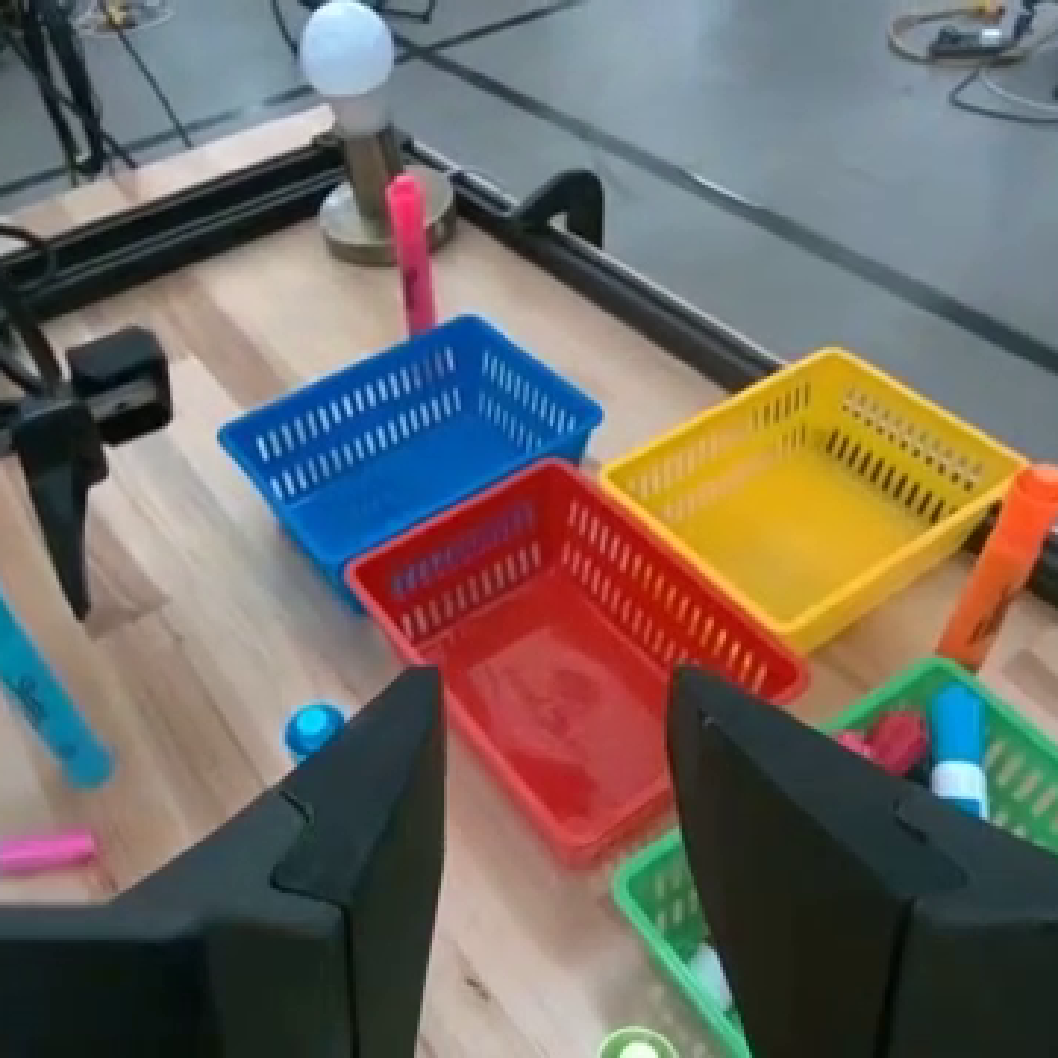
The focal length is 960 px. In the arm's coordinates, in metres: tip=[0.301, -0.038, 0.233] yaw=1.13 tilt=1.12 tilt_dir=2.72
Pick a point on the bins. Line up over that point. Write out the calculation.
Bins: at (548, 636)
Spot straight below the gripper: below the image
Gap right in the image ≈ 0.014 m
Gap up in the image ≈ 0.201 m
Image right, in the arm's axes = (cos(yaw), sin(yaw)) = (cos(1.13), sin(1.13)) = (0.427, 0.904)
Image up, in the arm's axes = (-sin(yaw), cos(yaw)) = (-0.904, 0.427)
Move = gap right × image right + gap up × image up = 0.014 × (0.427, 0.904) + 0.201 × (-0.904, 0.427) = (-0.176, 0.098) m
New position = tip + move = (0.301, -0.038) + (-0.176, 0.098) = (0.125, 0.060) m
Distance to move = √((-0.176)² + 0.098²) = 0.201 m
Lined up before moving (within 0.02 m)? 0.201 ≥ 0.02, so no
